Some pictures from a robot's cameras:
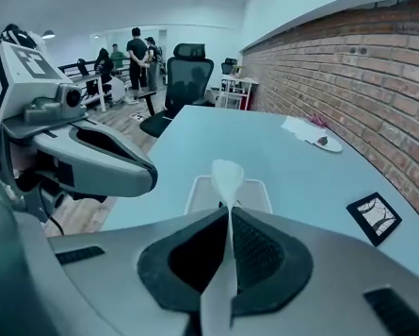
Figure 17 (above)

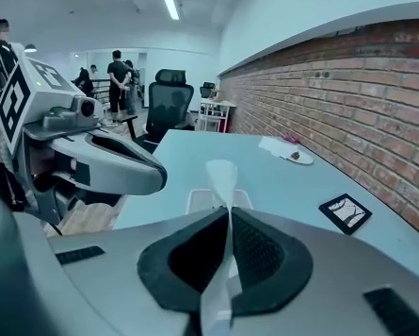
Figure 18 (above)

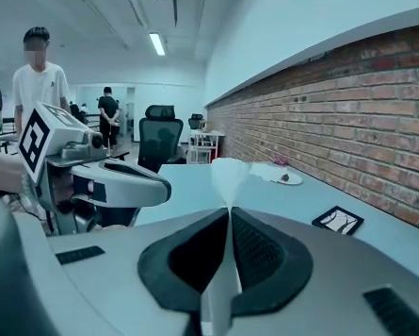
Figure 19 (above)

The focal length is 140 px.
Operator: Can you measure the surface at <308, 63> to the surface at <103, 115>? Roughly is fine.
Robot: 3491 mm
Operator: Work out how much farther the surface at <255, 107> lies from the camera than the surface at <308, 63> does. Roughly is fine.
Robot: 720 mm
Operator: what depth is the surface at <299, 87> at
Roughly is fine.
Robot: 674 mm
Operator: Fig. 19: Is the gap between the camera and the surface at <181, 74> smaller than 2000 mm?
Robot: no
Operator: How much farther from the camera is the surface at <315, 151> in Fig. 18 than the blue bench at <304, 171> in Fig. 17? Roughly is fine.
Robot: 313 mm
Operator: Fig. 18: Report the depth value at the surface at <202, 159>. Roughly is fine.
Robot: 532 mm
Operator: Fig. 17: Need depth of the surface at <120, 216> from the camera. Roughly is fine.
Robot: 237 mm
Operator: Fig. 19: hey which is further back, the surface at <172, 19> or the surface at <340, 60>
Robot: the surface at <172, 19>
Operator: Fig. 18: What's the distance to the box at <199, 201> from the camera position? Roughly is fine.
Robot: 279 mm
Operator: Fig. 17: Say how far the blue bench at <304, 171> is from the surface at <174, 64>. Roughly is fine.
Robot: 1528 mm
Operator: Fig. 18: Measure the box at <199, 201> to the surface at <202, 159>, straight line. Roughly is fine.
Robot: 271 mm
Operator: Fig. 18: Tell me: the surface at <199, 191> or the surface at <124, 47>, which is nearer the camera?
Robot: the surface at <199, 191>
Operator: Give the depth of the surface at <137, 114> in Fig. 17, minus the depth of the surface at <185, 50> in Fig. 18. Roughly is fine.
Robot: -1113 mm
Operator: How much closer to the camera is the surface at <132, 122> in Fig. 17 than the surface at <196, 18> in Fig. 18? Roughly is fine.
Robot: 735 mm
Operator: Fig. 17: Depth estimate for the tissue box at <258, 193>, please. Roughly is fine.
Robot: 225 mm
